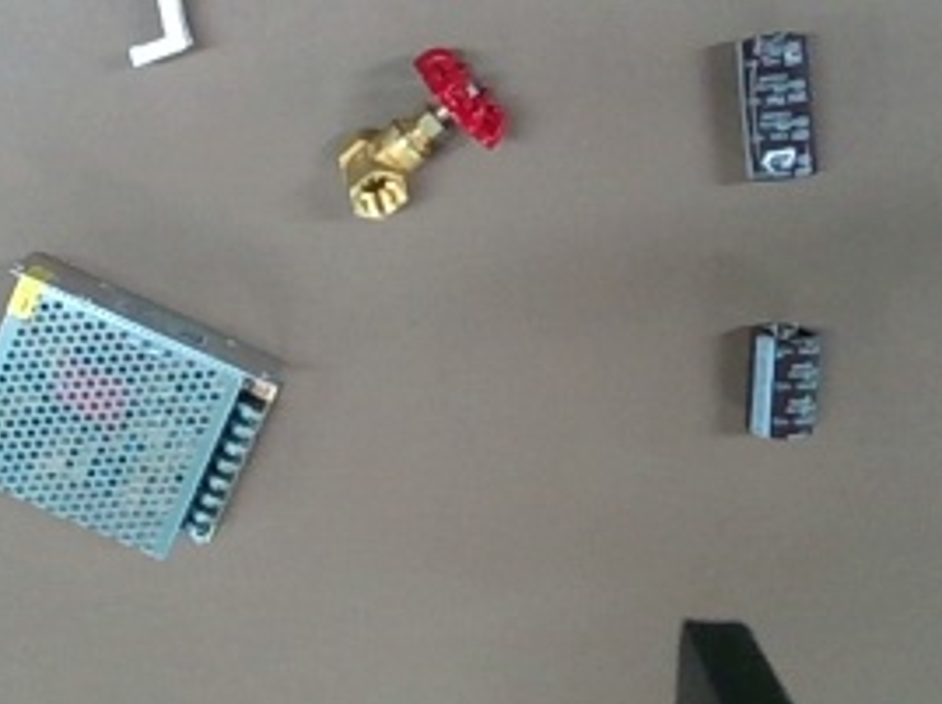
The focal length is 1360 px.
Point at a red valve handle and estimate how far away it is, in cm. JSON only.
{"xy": [463, 99], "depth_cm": 57.3}
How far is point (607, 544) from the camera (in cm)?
64.6
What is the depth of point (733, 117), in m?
0.61
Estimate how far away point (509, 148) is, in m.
0.62
